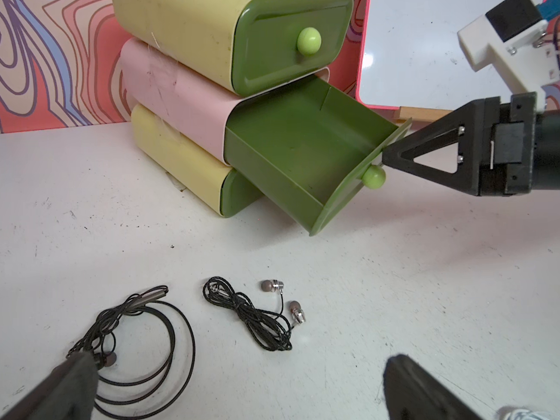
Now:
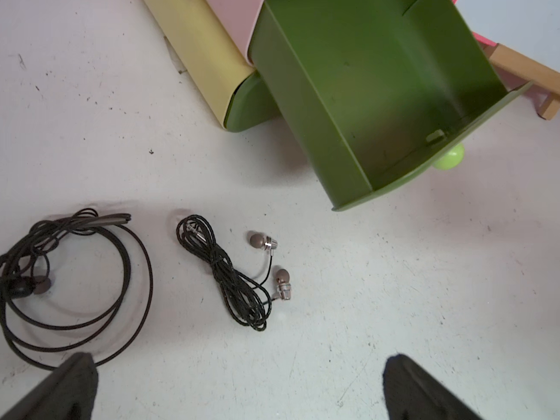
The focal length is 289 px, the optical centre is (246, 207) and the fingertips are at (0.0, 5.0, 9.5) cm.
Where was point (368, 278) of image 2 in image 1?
[367, 292]
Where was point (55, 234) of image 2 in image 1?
[115, 316]
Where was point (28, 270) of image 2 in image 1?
[99, 347]
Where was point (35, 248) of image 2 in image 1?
[102, 330]
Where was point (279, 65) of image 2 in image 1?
[245, 158]
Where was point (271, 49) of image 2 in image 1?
[238, 151]
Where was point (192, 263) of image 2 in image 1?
[221, 315]
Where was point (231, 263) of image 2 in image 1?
[251, 304]
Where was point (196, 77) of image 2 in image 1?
[194, 189]
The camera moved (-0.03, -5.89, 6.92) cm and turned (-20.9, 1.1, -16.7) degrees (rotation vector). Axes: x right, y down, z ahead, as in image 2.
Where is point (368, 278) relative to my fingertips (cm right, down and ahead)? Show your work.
In image 1: (367, 292)
Lens distortion: small
Without the rotation = (367, 292) rotated by (20.9, -1.1, 16.7) degrees = (341, 214)
Shift in y = 214 − 278 = -64 px
Pixels from centre = 214 − 207 = 7 px
Depth = (focal length × move down − pixels from centre × move ahead) ÷ shift = (289 × (-5.89) − 7 × 6.92) ÷ (-64) = (-1702.21 − 48.44) ÷ (-64) = -1750.65 ÷ (-64) = 27.4 cm
Right of the camera ≈ 11.5 cm
Down from the camera ≈ 6.3 cm
Offset = (right, down, depth) − fingertips = (11.5, 6.3, 27.4) − (0.0, 5.0, 9.5) = (11.5, 1.3, 17.9) cm
Between the fingers? no
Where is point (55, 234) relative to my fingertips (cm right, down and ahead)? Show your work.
In image 1: (115, 316)
Lens distortion: small, but non-square pixels can throw off triangulation
Estimated depth ≈ 19.7 cm
Right of the camera ≈ -13.1 cm
Down from the camera ≈ 1.7 cm
Offset = (right, down, depth) − fingertips = (-13.1, 1.7, 19.7) − (0.0, 5.0, 9.5) = (-13.1, -3.3, 10.2) cm
Between the fingers? no
